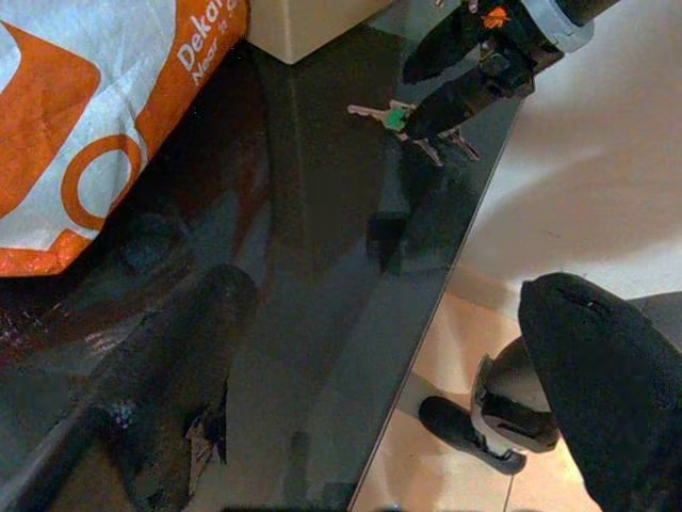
<question>distance from camera to the spot at (571, 206)? (in m) Round it. Answer in a sentence.</question>
<answer>I'd say 0.63 m.</answer>
<question>the depth at the spot at (182, 410)? (in m) Round it. Tell me briefly.</question>
<answer>0.07 m, roughly.</answer>
<question>What's the range from the camera to the spot at (162, 268)? (in m) Round it. Tell me briefly.</question>
<answer>About 0.27 m from the camera.</answer>
<question>Which one is deeper in the image, the spot at (600, 249) or the spot at (399, 254)? Tell me briefly.</question>
<answer>The spot at (600, 249), I'd say.</answer>
